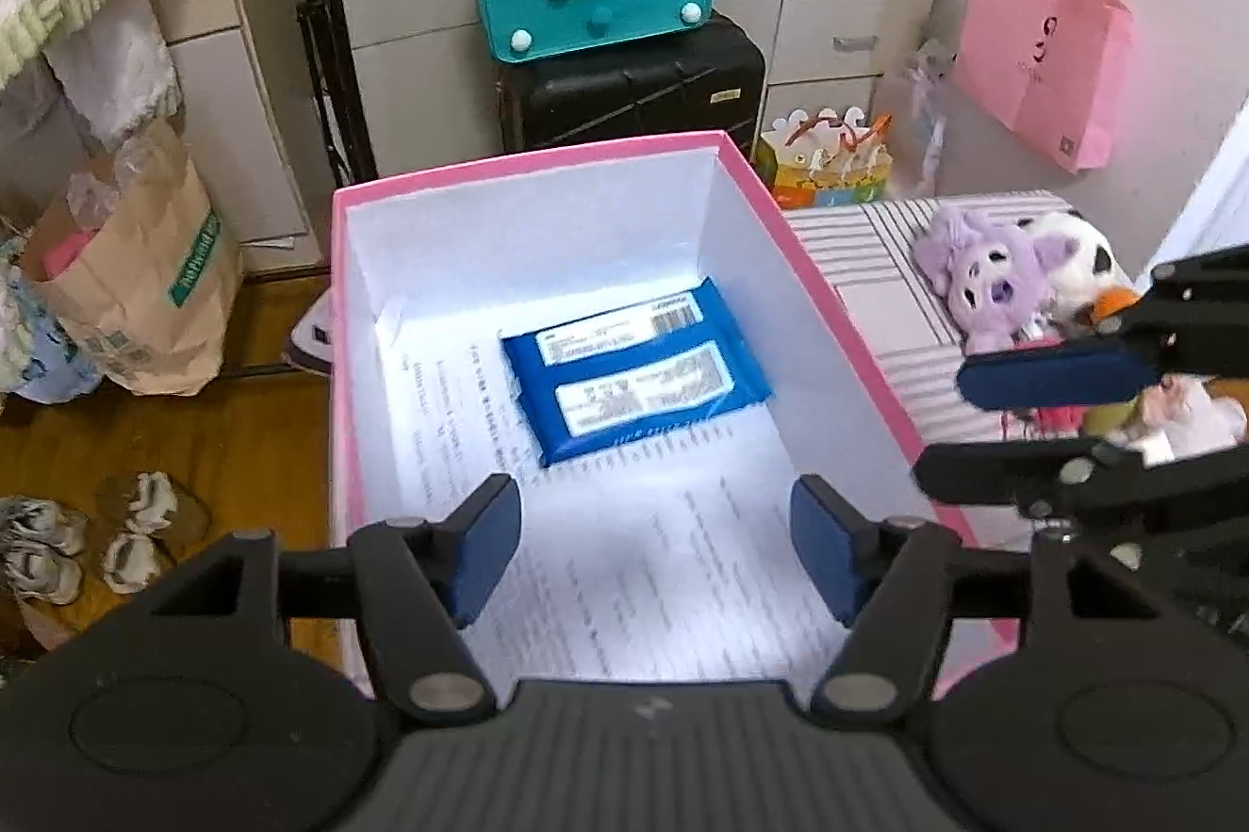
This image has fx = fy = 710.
(1) Placing a thin print of this photo face down on a lightbox and looking down through the paper, which side would the pink-rimmed white cardboard box at (842, 329) appear on: right or left?
Solution: Left
(2) Sorting the image centre and the pink-rimmed white cardboard box at (842, 329) by x ascending, which comes first, the centre or the object?
Solution: The centre
